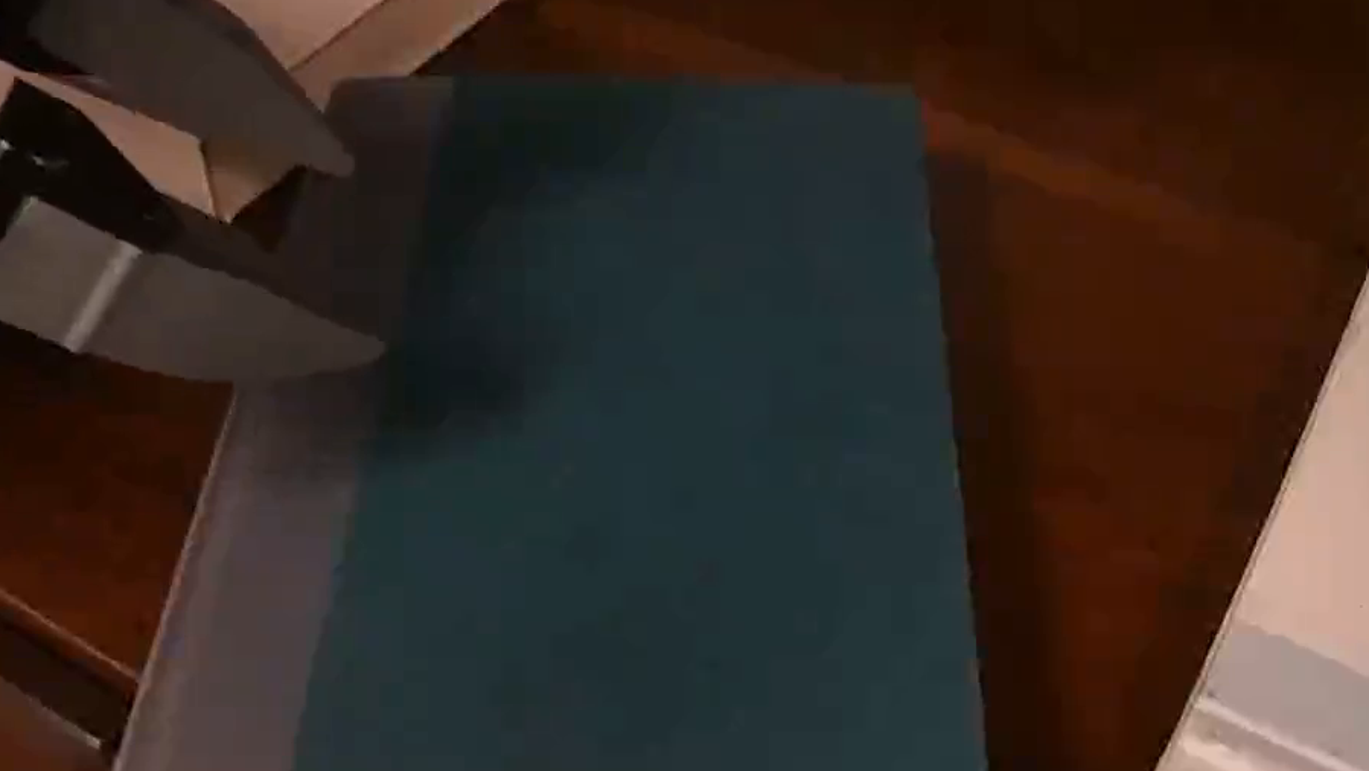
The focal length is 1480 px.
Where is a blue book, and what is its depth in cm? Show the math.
Position in the image: (567, 633)
Endpoints: (205, 491), (963, 533)
Size in the image = sqrt((963 - 205)^2 + (533 - 491)^2) = 759 px
True size: about 15.8 cm
Distance = focal length * true size / size in the image = 1480 * 15.8 / 759 = 30.8 cm
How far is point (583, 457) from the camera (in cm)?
31.5
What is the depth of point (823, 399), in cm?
32.2
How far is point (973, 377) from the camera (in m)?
0.371
